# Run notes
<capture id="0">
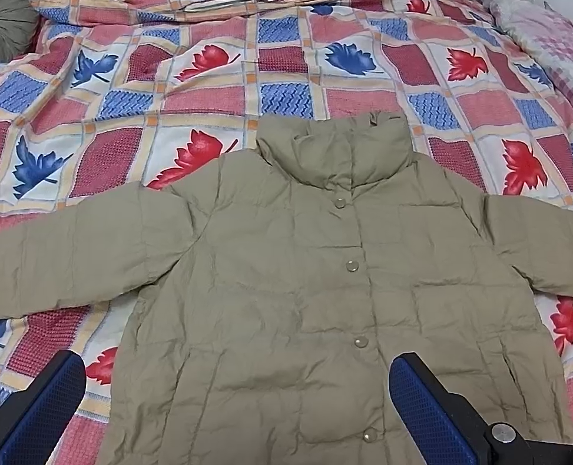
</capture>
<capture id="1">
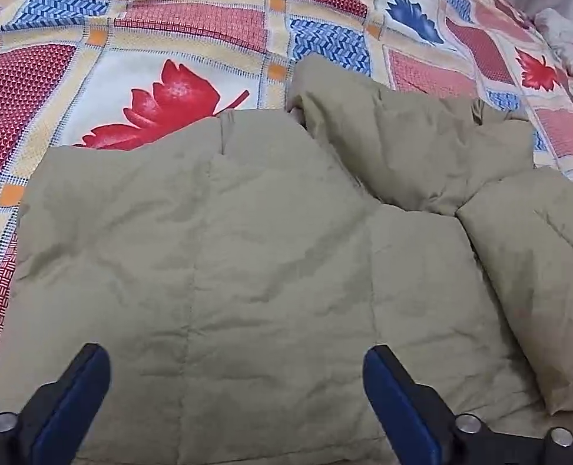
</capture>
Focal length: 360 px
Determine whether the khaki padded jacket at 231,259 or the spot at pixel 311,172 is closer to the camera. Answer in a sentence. The khaki padded jacket at 231,259 is nearer the lens.
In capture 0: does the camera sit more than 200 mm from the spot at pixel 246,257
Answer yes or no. yes
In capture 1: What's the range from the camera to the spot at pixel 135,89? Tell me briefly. Looks like 268 mm.
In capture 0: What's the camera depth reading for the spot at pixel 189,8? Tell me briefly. About 752 mm.
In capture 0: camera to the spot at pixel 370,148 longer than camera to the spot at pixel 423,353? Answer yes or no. yes
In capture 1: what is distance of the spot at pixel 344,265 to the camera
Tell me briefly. 203 mm or so.
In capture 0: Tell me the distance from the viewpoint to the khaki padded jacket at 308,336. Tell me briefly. About 386 mm from the camera.
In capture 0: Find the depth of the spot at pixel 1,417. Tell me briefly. Close to 59 mm.
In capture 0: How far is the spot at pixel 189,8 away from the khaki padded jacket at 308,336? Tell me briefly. roughly 803 mm
